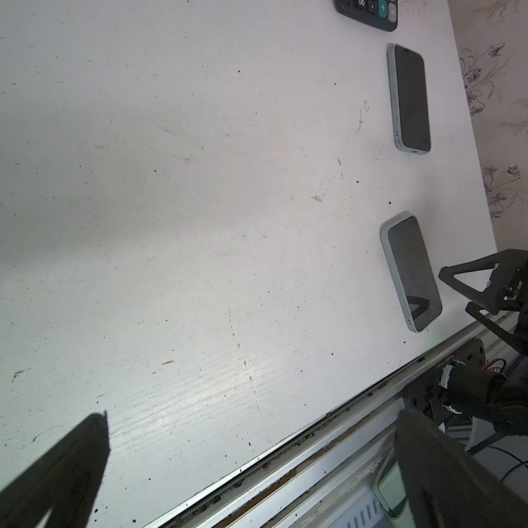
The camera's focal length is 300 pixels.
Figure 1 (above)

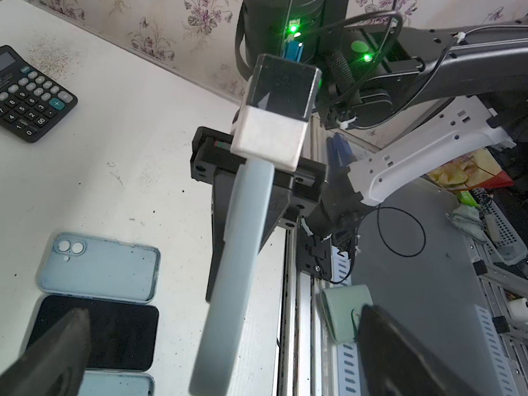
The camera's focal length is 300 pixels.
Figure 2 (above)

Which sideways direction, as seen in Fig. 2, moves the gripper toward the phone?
left

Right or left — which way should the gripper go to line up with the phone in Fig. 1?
right

